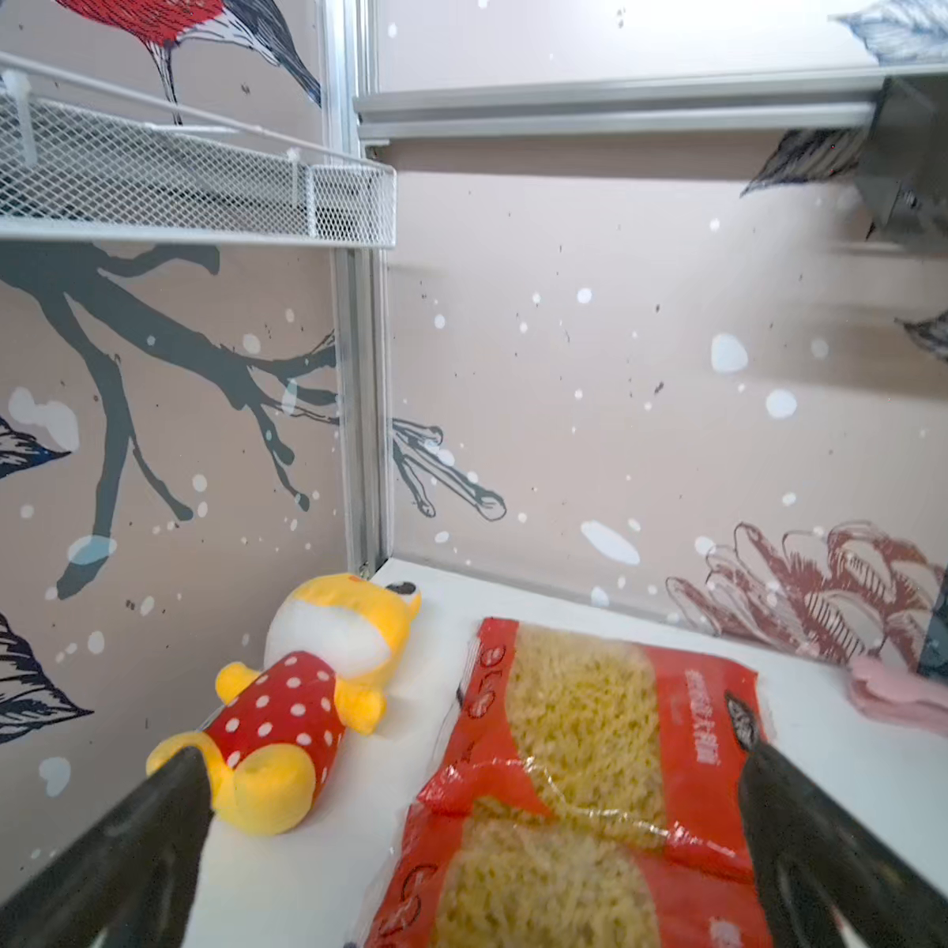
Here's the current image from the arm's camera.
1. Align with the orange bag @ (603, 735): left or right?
right
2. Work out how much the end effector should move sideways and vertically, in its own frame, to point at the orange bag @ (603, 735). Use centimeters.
right: 8.8 cm, then down: 21.2 cm
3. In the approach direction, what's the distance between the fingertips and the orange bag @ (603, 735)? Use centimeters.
~17.0 cm
